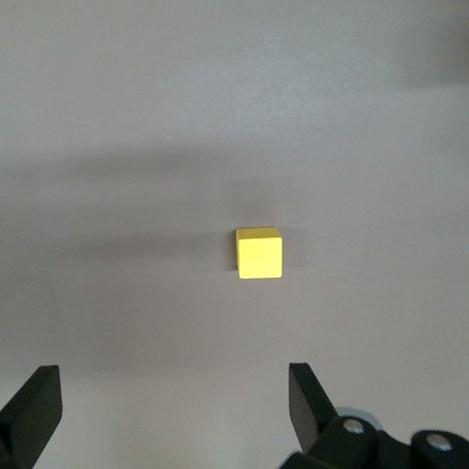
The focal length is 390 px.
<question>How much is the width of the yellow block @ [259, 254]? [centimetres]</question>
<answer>5.4 centimetres</answer>
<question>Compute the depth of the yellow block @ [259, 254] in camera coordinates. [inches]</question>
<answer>17.7 inches</answer>
